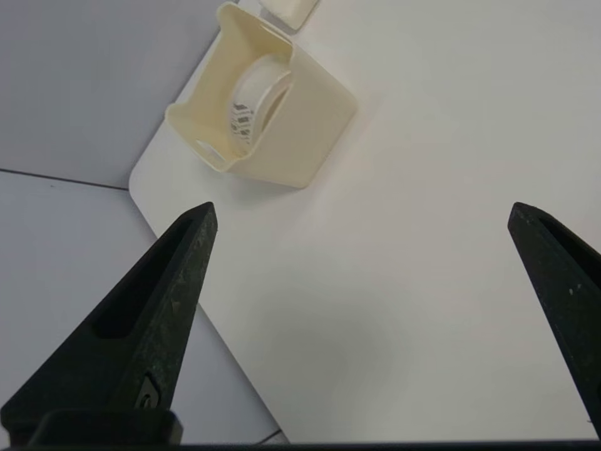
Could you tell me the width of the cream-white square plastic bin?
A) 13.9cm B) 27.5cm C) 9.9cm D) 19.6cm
A
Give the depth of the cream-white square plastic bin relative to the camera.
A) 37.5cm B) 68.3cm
A
